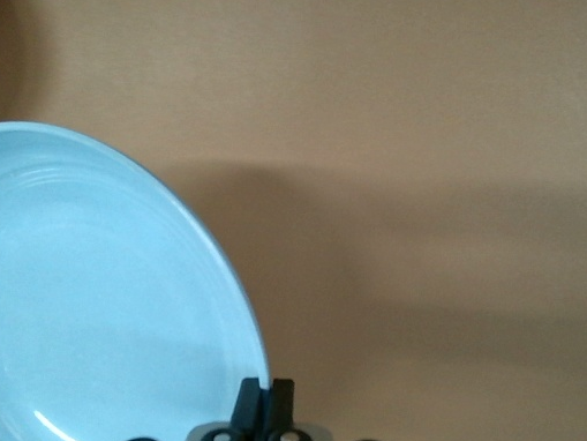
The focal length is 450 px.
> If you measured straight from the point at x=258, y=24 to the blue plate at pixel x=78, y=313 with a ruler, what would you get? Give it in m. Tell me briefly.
About 0.202 meters, straight-line.
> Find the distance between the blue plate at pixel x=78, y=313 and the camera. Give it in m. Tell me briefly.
About 0.163 meters.
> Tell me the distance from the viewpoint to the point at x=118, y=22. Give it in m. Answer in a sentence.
Its depth is about 0.291 meters.
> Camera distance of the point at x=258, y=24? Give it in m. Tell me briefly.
0.280 meters or so.
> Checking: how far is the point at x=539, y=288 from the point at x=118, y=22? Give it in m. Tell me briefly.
Estimated: 0.321 meters.
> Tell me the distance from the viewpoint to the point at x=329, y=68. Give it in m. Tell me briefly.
Maybe 0.279 meters.
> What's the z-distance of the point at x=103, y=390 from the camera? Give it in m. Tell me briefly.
Close to 0.167 meters.
